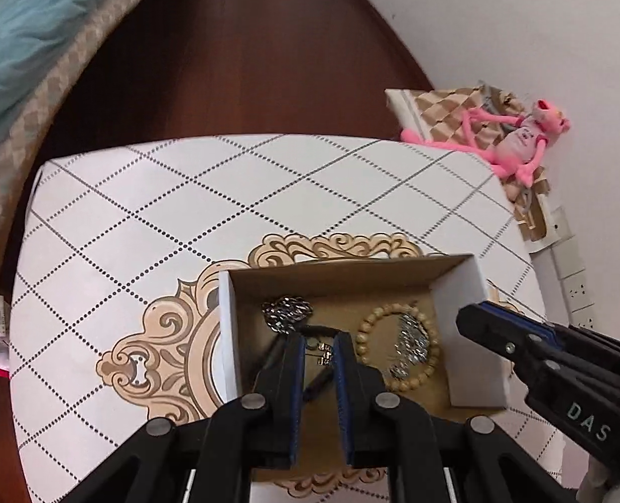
> I wonder if the spot at x=547, y=142 is further away from the camera than the spot at x=456, y=378.
yes
> Let me know how far beyond the spot at x=303, y=207 the spot at x=319, y=39 sits along the viewing direction. In inches, please.
36.5
> I need to know which is nearer the camera, the spot at x=261, y=445 or the spot at x=193, y=21.
spot at x=261, y=445
